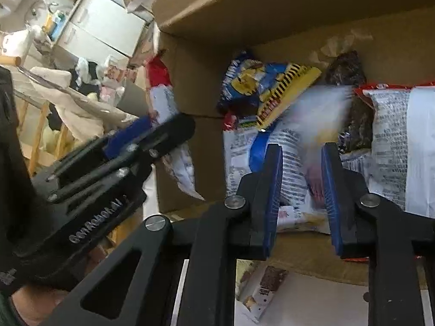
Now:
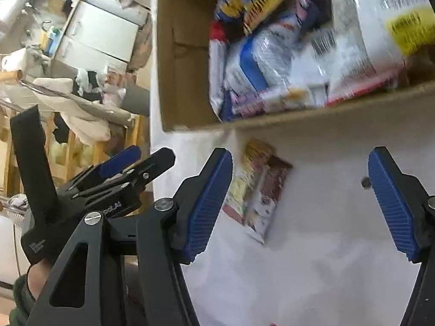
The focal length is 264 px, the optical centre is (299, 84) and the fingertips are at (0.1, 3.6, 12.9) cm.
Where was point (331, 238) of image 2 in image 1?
out of view
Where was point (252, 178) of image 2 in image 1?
[251, 265]
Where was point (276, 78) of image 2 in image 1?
[290, 195]
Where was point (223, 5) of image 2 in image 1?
[234, 79]
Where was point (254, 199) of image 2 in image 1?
[252, 285]
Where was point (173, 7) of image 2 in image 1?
[175, 64]
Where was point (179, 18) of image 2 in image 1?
[181, 79]
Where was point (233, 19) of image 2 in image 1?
[244, 96]
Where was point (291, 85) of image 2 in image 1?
[307, 210]
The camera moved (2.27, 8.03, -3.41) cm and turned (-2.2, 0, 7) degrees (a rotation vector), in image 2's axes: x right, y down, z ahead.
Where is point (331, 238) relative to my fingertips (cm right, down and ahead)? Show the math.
In image 1: out of view, so can't triangulate
Depth by eye ≈ 19.6 cm
Right of the camera ≈ 2.6 cm
Down from the camera ≈ 13.1 cm
Offset = (right, down, depth) − fingertips = (2.6, 13.1, 19.6) − (0.1, 3.6, 12.9) = (2.5, 9.5, 6.7) cm
If I closed now, would that point be between the fingertips? no
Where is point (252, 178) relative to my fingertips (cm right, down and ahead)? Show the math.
In image 1: (251, 265)
Lens distortion: too large to triangulate
Depth by eye ≈ 25.6 cm
Right of the camera ≈ -4.9 cm
Down from the camera ≈ 9.6 cm
Offset = (right, down, depth) − fingertips = (-4.9, 9.6, 25.6) − (0.1, 3.6, 12.9) = (-5.0, 6.0, 12.7) cm
If I closed now, would that point be between the fingertips? no
